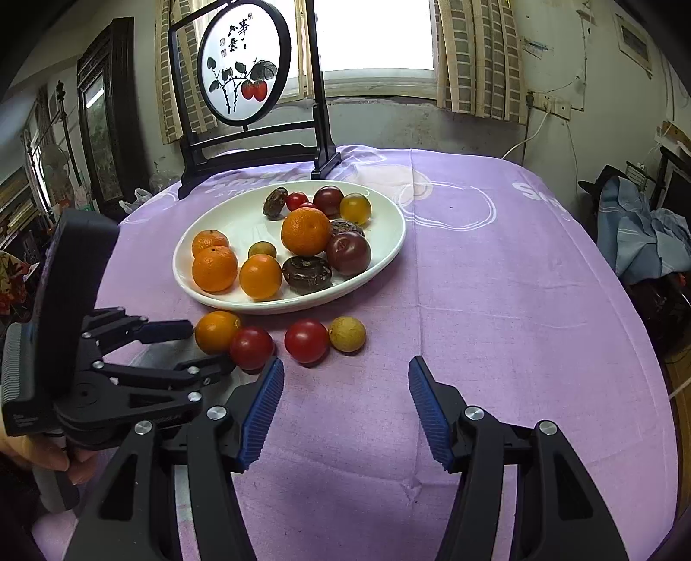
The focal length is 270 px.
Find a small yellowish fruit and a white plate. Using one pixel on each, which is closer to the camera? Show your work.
Small yellowish fruit: at (347, 333), depth: about 17.8 cm
White plate: at (389, 255), depth: about 21.7 cm
Comparison: 17.8 < 21.7
Closer to the camera: small yellowish fruit
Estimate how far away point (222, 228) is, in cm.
31.7
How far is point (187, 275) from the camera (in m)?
0.233
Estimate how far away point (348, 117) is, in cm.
91.6
